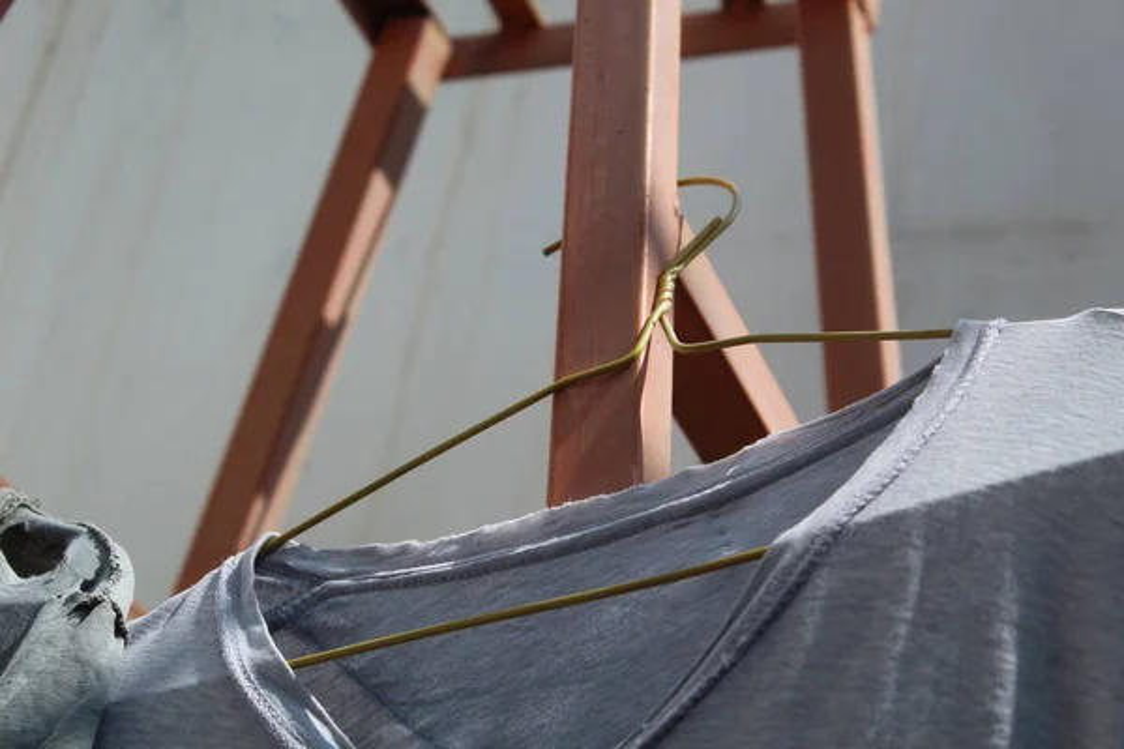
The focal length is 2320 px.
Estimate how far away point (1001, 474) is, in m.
0.58
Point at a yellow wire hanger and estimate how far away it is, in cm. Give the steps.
Location: (562, 384)
Endpoints: (293, 665), (945, 328)
Apparent size = √((945 - 293)² + (665 - 328)²) = 734 px
Actual size ≈ 25.7 cm
Distance = focal length × actual size / apparent size = 2320 × 25.7 / 734 = 81.2 cm
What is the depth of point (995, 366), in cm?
62.3
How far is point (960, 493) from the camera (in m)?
0.58
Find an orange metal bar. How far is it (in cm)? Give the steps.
Location: (319, 294)
Endpoints: (184, 587), (426, 19)
Apparent size = √((426 - 184)² + (587 - 19)²) = 617 px
Actual size ≈ 33.0 cm
Distance = focal length × actual size / apparent size = 2320 × 33.0 / 617 = 124.1 cm
